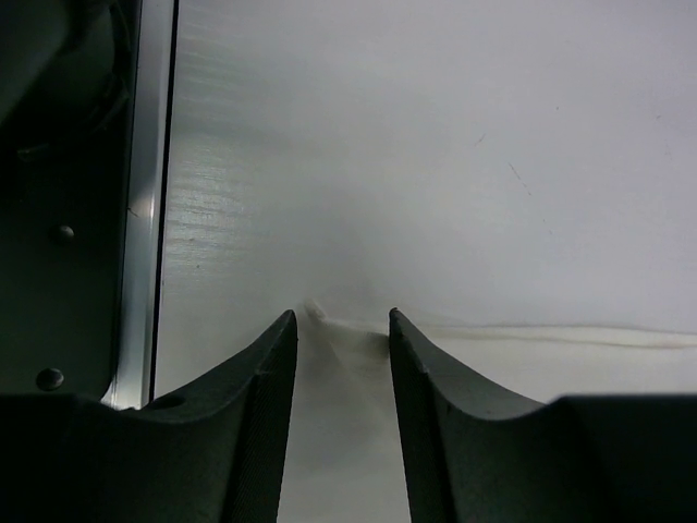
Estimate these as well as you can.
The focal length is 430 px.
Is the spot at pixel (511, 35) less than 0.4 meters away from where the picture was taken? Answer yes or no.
Yes

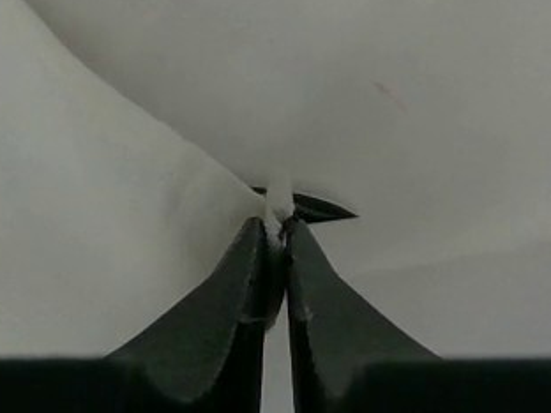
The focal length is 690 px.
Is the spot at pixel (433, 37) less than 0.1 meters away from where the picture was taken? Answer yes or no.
No

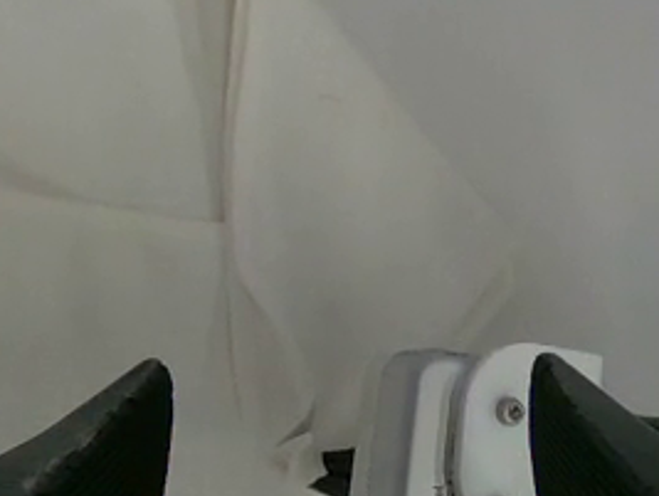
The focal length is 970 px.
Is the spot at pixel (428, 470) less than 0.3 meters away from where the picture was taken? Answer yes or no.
Yes

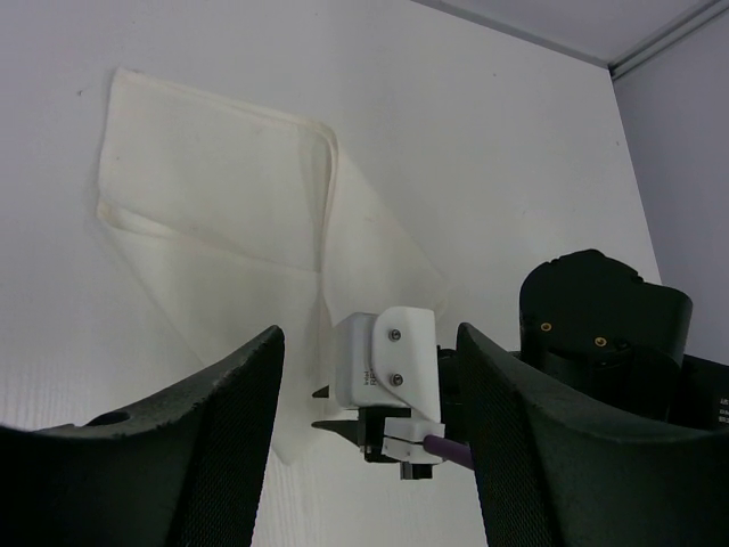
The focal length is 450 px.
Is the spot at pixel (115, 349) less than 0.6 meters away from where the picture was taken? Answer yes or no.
Yes

